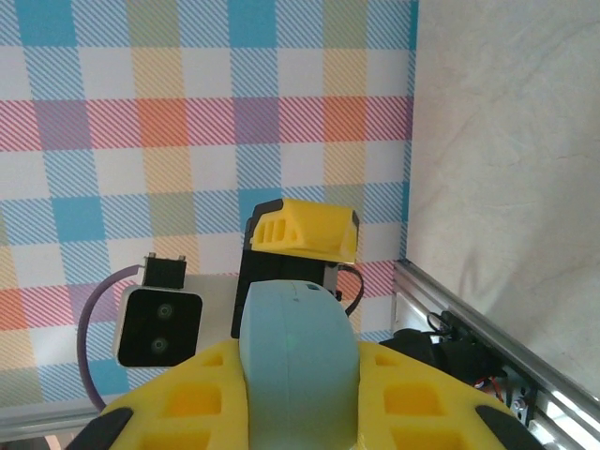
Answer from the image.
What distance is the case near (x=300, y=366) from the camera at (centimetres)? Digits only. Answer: 7.8
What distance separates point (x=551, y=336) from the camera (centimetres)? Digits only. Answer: 40.7
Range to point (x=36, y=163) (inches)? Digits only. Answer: 26.2
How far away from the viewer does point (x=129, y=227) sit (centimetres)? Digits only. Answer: 71.7
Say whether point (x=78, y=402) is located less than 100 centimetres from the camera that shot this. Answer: Yes
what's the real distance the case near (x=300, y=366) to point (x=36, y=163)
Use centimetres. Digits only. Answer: 76.9
